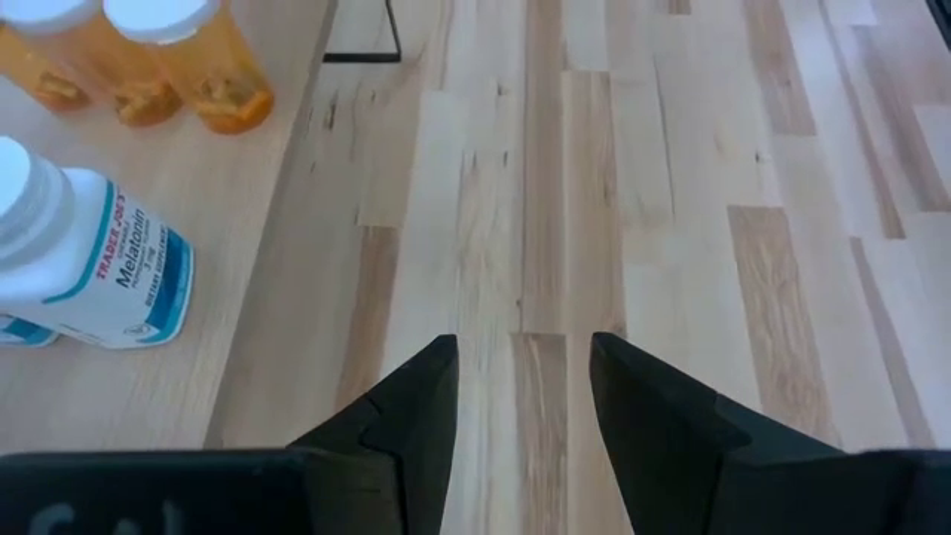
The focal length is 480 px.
<question>Estimate the distance from the camera to the white bottle at pixel (97, 266).
(1) 24.4 centimetres
(2) 15.8 centimetres
(3) 10.3 centimetres</question>
<answer>2</answer>
<question>Estimate the distance from the camera to the orange bottle at pixel (186, 28).
(1) 36.3 centimetres
(2) 10.4 centimetres
(3) 19.5 centimetres
(4) 5.6 centimetres</question>
<answer>3</answer>
<question>In the end effector frame, what up/down move lines me up with the white bottle at pixel (97, 266) in cm?</question>
<answer>0.3 centimetres up</answer>
<question>How far up or down in the gripper frame must the TCP shift to be aligned with the orange bottle at pixel (186, 28)?
(1) 8.3 centimetres up
(2) 8.3 centimetres down</question>
<answer>1</answer>
<question>Measure the sideways offset of the white bottle at pixel (97, 266) from the jaws.
(1) 13.8 centimetres to the right
(2) 13.8 centimetres to the left</question>
<answer>2</answer>
